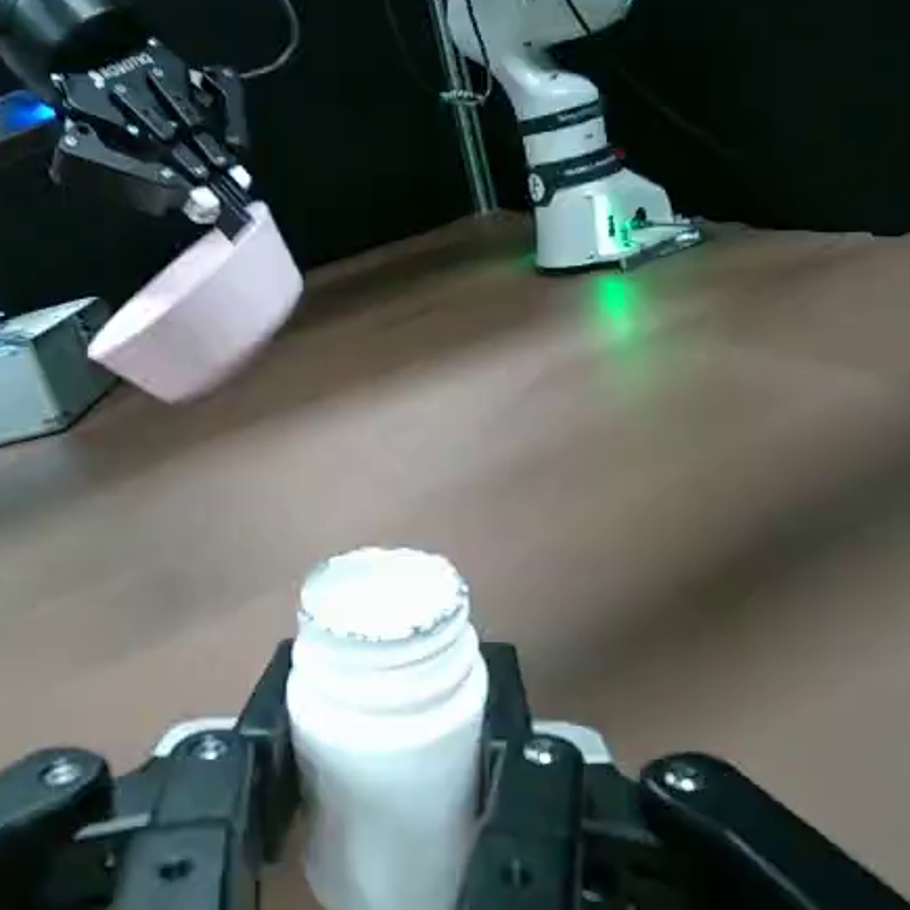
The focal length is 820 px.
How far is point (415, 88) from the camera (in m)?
1.64
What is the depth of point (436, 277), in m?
1.28
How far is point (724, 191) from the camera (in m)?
1.10
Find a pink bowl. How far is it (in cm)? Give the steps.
Pixel: (206, 308)
Edges: (131, 380), (285, 245)
Span in pixels = sqrt((285 - 131)^2 + (380 - 245)^2) = 205 px
True span: about 9.7 cm
Distance = focal length * true span / span in pixels = 820 * 9.7 / 205 = 38.8 cm
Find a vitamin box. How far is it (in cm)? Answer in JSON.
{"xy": [390, 733], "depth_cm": 12.2}
